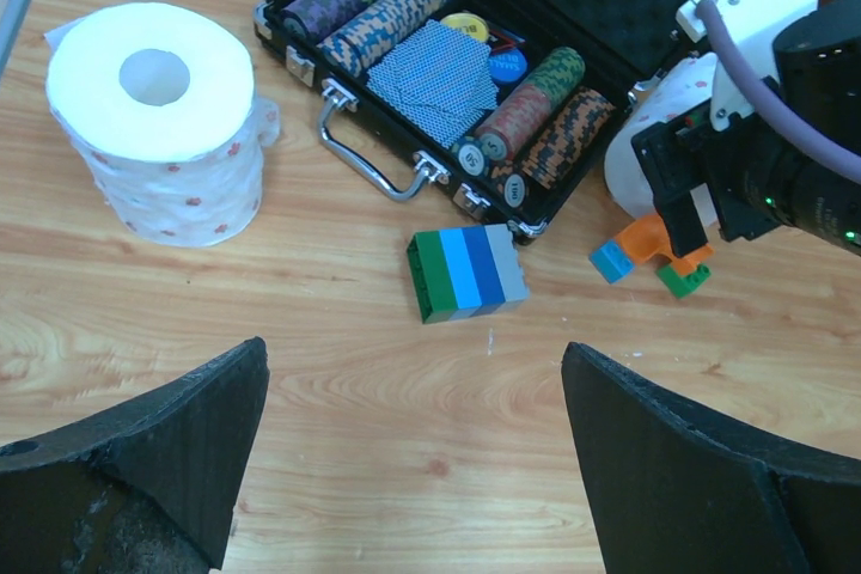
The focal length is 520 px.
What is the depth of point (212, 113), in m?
0.290
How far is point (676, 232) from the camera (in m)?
0.367
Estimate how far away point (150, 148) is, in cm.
27.5
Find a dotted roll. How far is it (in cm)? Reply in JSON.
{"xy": [569, 134], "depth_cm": 45.0}
